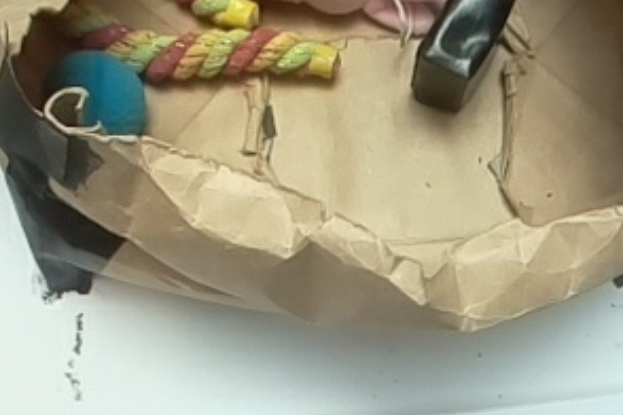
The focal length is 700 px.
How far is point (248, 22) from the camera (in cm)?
28.6
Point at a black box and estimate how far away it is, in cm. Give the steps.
Location: (467, 37)
Opposite edges: (435, 22), (490, 50)
Size in the image = sqrt((490 - 435)^2 + (50 - 22)^2) = 62 px
True size: about 2.3 cm
Depth = focal length * true size / size in the image = 700 * 2.3 / 62 = 26.0 cm
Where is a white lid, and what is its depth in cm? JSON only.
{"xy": [354, 386], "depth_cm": 29.1}
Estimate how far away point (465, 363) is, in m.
0.29
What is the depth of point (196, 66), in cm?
28.4
